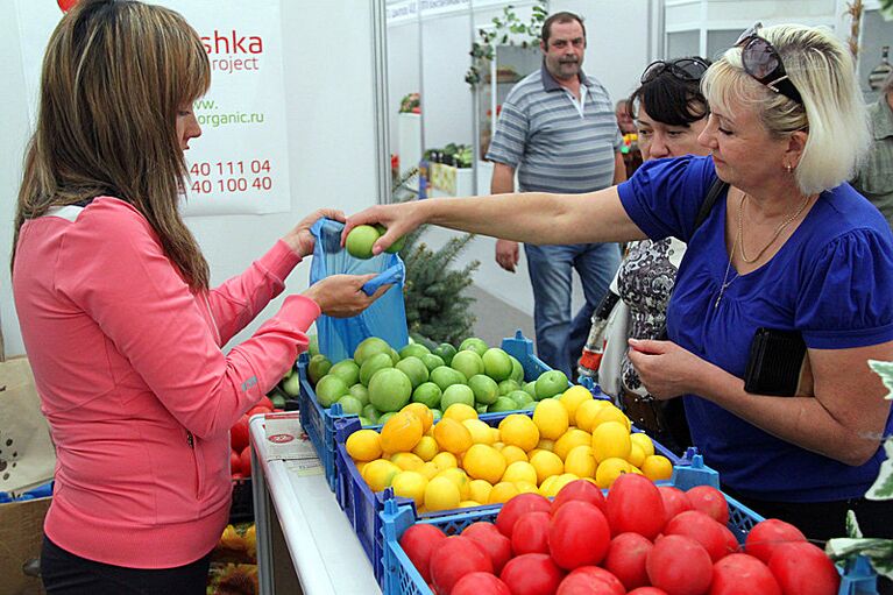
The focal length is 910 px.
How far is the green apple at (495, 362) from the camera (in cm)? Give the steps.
Opposite edges: (497, 348), (497, 381)
Physical size: about 7.6 cm
Size in the image = 381 - 348 = 33 px
Distance = focal length * physical size / size in the image = 910 * 7.6 / 33 = 209.6 cm
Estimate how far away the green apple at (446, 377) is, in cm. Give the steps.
Opposite edges: (430, 381), (462, 373)
Physical size: about 6.9 cm
Size in the image = sqrt((462 - 430)^2 + (381 - 373)^2) = 33 px
Distance = focal length * physical size / size in the image = 910 * 6.9 / 33 = 190.3 cm
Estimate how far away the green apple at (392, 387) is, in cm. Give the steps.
Opposite edges: (390, 367), (390, 412)
Physical size: about 9.0 cm
Size in the image = 412 - 367 = 45 px
Distance = focal length * physical size / size in the image = 910 * 9.0 / 45 = 182.0 cm
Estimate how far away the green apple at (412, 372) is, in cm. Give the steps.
Opposite edges: (403, 358), (424, 382)
Physical size: about 6.7 cm
Size in the image = sqrt((424 - 403)^2 + (382 - 358)^2) = 32 px
Distance = focal length * physical size / size in the image = 910 * 6.7 / 32 = 190.5 cm
